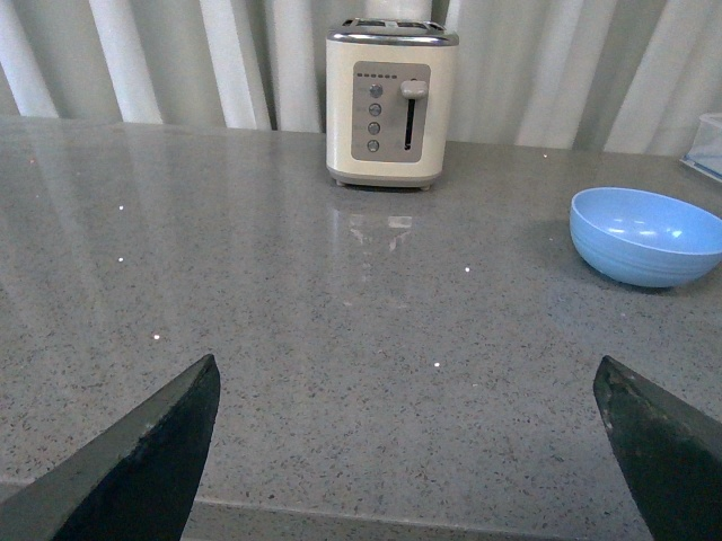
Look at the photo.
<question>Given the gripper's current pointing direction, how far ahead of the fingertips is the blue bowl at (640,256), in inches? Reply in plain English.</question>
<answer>The gripper's remaining advance to be level with the blue bowl at (640,256) is 9.6 in.</answer>
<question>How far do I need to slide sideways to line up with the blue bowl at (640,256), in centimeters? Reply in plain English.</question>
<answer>Lining my fingers up with the blue bowl at (640,256) takes a sideways move of 21.9 cm right.</answer>
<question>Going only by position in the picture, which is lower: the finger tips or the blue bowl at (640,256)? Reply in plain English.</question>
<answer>In the picture, the finger tips appear lower than the blue bowl at (640,256).</answer>
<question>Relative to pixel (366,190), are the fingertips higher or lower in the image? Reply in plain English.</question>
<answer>The fingertips are lower in the image.</answer>
